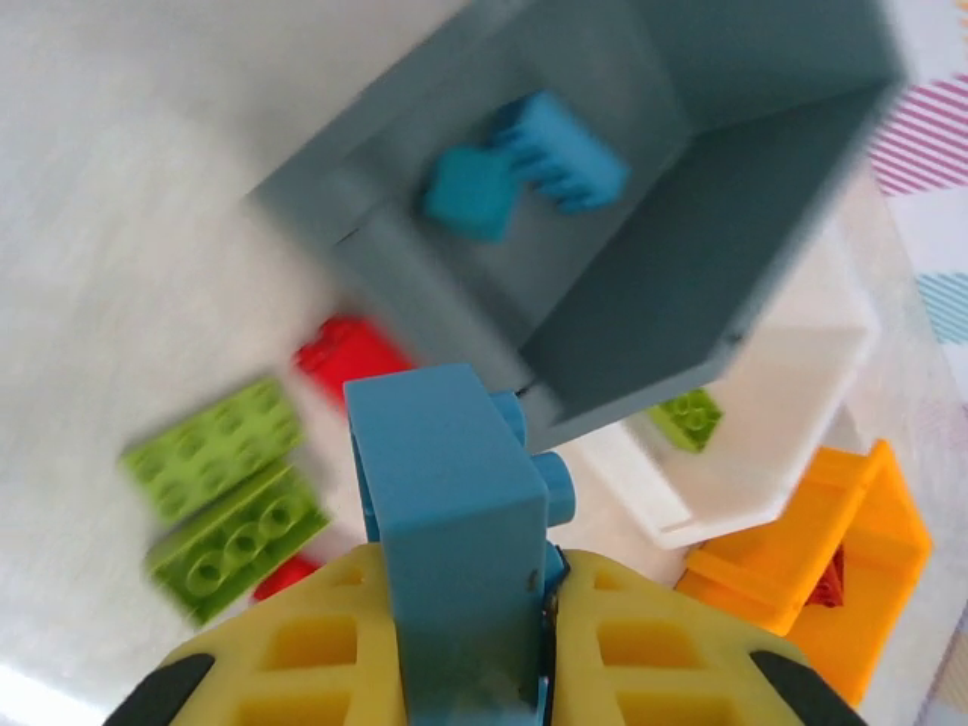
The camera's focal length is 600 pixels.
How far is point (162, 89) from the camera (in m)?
0.219
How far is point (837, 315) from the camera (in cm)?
35.2
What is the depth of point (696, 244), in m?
0.276
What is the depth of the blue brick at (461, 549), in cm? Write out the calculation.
Real size ≈ 1.8 cm
Edges: (386, 562), (545, 536)
Size in the image = √((545 − 386)² + (562 − 536)²) = 161 px
Distance = focal length × real size ÷ size in the image = 600 × 1.8 ÷ 161 = 6.7 cm
